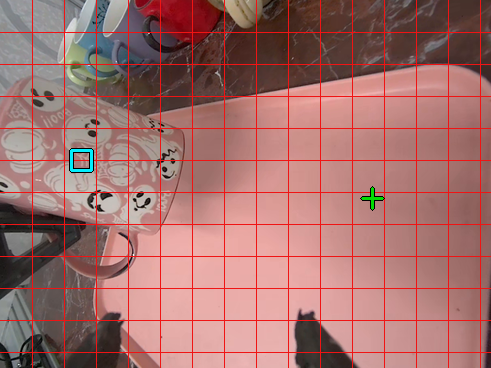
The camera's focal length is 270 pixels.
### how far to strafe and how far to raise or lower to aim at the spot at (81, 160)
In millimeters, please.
left by 78 mm, up by 17 mm

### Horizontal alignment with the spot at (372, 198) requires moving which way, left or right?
right

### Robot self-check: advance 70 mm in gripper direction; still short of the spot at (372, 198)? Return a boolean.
true

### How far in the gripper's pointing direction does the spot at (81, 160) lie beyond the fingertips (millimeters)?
91 mm

